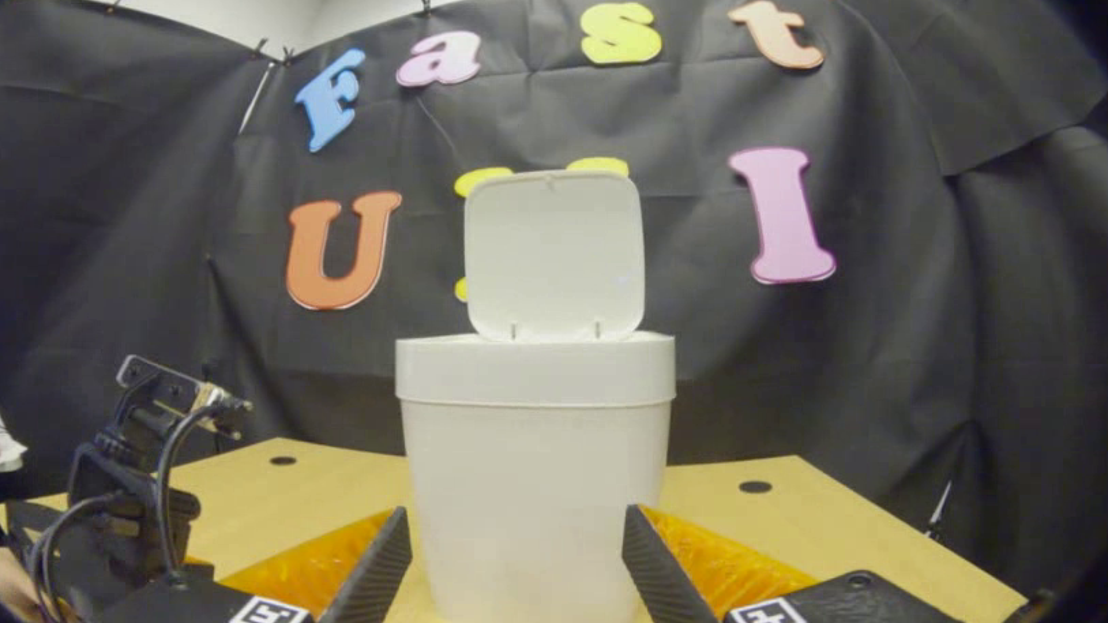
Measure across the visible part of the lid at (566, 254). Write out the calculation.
Physical size ≈ 18.7 cm
Opposite edges: (465, 258), (643, 252)
Size in pixels = √((643 - 465)² + (258 - 252)²) = 178 px
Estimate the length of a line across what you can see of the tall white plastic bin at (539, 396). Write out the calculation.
Physical size ≈ 17.8 cm
Opposite edges: (401, 402), (669, 402)
Size in pixels = 669 - 401 = 268 px
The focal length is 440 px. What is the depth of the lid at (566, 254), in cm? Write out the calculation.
Depth = focal length × physical size / size in pixels = 440 × 18.7 / 178 = 46.2 cm
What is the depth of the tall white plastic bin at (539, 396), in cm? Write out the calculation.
Depth = focal length × physical size / size in pixels = 440 × 17.8 / 268 = 29.2 cm
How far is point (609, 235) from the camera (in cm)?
43.1
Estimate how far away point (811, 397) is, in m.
0.66
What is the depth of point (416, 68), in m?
0.93
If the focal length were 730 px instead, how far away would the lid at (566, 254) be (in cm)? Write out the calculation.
Depth = focal length × physical size / size in pixels = 730 × 18.7 / 178 = 76.7 cm
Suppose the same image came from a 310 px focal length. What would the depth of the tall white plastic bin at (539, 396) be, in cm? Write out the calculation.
Depth = focal length × physical size / size in pixels = 310 × 17.8 / 268 = 20.6 cm
